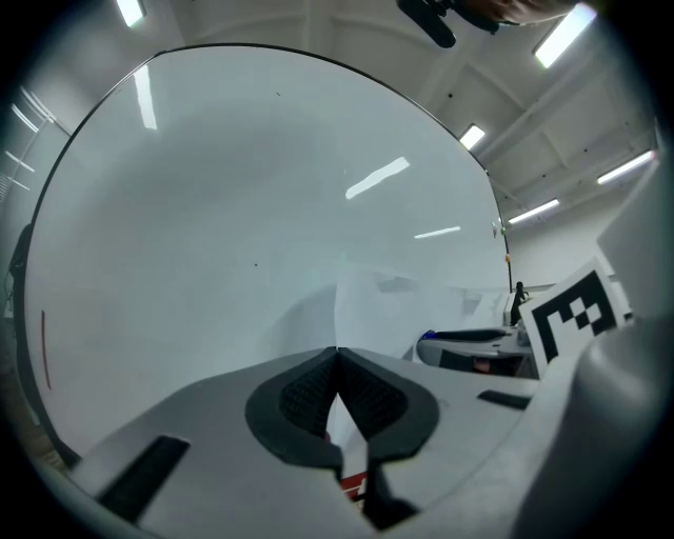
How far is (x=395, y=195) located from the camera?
191 mm

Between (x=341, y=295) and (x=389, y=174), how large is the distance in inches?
6.96

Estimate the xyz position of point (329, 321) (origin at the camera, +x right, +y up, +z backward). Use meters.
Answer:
(-0.007, -0.046, -0.136)

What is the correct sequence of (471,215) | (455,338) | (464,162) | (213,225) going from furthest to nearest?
1. (464,162)
2. (471,215)
3. (455,338)
4. (213,225)

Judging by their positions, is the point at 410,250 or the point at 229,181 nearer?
the point at 229,181

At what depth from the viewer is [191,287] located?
3.86 inches

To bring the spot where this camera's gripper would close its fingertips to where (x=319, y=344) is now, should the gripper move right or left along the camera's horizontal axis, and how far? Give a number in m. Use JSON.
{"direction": "left", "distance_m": 0.023}

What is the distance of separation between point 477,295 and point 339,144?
1.140 feet

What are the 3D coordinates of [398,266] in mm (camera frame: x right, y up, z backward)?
(70, 3, -174)

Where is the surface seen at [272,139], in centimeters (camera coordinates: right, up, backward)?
(-7.1, 14.4, -13.9)

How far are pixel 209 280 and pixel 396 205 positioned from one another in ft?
0.70

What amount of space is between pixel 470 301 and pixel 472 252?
0.10 m

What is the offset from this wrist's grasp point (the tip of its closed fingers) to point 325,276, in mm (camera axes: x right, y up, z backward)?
(-18, 47, -31)

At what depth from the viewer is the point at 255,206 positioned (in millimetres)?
125

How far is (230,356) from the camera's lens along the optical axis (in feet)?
0.33

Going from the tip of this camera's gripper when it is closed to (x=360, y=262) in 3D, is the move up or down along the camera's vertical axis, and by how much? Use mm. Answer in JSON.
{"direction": "up", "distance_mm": 60}

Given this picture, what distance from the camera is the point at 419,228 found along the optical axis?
0.20m

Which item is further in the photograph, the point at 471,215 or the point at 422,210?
the point at 471,215

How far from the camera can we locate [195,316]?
0.316ft

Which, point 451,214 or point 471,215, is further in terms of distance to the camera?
point 471,215

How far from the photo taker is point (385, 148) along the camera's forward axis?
20.4cm

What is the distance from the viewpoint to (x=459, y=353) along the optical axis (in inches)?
4.57

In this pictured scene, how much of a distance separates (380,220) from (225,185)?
162 millimetres

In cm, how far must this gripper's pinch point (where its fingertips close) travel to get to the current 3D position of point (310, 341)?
3.6

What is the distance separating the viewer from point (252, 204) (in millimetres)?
124

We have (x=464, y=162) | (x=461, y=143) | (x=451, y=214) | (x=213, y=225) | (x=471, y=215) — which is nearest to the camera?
(x=213, y=225)

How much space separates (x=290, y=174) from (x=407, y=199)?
0.505 ft
